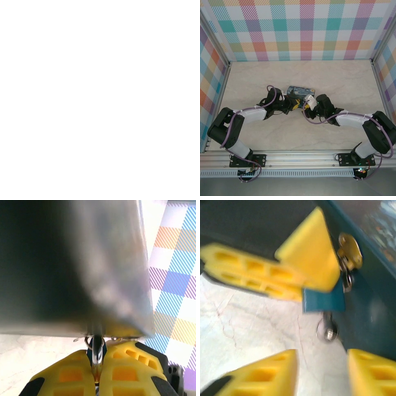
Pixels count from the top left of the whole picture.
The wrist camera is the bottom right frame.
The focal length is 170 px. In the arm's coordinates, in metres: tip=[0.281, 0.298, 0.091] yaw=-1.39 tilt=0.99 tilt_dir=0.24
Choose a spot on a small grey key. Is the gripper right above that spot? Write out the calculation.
Small grey key: at (329, 329)
Where the gripper would land: (330, 372)
Error right in the picture ~ 0.004 m
Error up in the picture ~ 0.012 m
Picture right, in the arm's axes = (cos(yaw), sin(yaw)) = (cos(-1.39), sin(-1.39)) = (0.180, -0.984)
Picture up, in the arm's axes = (-sin(yaw), cos(yaw)) = (0.984, 0.180)
Move = error right * picture right + error up * picture up = 0.004 * (0.180, -0.984) + 0.012 * (0.984, 0.180) = (0.013, -0.002) m
Goal = tip + move = (0.281, 0.298) + (0.013, -0.002) = (0.294, 0.296) m
Distance to move = sqrt(0.013**2 + (-0.002)**2) = 0.013 m
Lined up (within 0.02 m)? 0.013 < 0.02, so yes
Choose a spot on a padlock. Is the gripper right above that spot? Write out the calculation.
Padlock: at (324, 299)
Where the gripper would land: (330, 372)
Error right in the picture ~ 0.003 m
Error up in the picture ~ 0.027 m
Picture right, in the arm's axes = (cos(yaw), sin(yaw)) = (cos(-1.39), sin(-1.39)) = (0.180, -0.984)
Picture up, in the arm's axes = (-sin(yaw), cos(yaw)) = (0.984, 0.180)
Move = error right * picture right + error up * picture up = 0.003 * (0.180, -0.984) + 0.027 * (0.984, 0.180) = (0.027, 0.002) m
Goal = tip + move = (0.281, 0.298) + (0.027, 0.002) = (0.308, 0.300) m
Distance to move = sqrt(0.027**2 + 0.002**2) = 0.027 m
Lined up (within 0.02 m)? 0.027 >= 0.02, so no
